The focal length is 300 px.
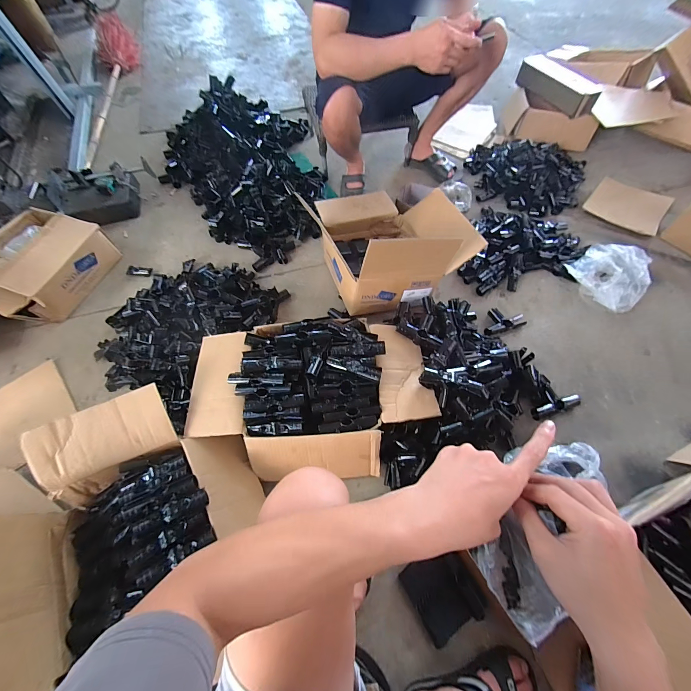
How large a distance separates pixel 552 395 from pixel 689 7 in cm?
210.0

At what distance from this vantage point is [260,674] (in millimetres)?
326

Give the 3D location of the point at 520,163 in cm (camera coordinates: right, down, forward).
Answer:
(75.7, -79.0, 130.8)

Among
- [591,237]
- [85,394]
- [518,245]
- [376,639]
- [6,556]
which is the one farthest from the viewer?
[591,237]

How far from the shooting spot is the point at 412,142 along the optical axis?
1.338m

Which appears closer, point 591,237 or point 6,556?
point 6,556

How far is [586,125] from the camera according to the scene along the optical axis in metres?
1.430

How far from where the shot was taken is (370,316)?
0.950 meters

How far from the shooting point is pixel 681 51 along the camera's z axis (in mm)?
1434

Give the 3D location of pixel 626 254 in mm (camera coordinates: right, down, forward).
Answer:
(972, -315, 1046)

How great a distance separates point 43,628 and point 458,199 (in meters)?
1.687

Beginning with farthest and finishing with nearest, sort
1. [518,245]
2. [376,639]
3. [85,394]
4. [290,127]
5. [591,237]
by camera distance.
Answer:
1. [290,127]
2. [591,237]
3. [518,245]
4. [85,394]
5. [376,639]

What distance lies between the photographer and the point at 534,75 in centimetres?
149.9

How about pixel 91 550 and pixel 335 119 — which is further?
pixel 335 119

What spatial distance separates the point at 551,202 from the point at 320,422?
1365 mm

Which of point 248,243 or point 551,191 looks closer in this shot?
point 248,243

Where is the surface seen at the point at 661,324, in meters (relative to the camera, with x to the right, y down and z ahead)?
(1.007, -0.067, 0.963)

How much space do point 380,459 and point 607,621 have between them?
1.577 feet

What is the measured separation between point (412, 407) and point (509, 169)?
1233 mm

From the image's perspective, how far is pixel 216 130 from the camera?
1.274 m

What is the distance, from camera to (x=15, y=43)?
4.420 ft

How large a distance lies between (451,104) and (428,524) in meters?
1.500

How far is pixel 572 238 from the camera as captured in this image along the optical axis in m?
1.167
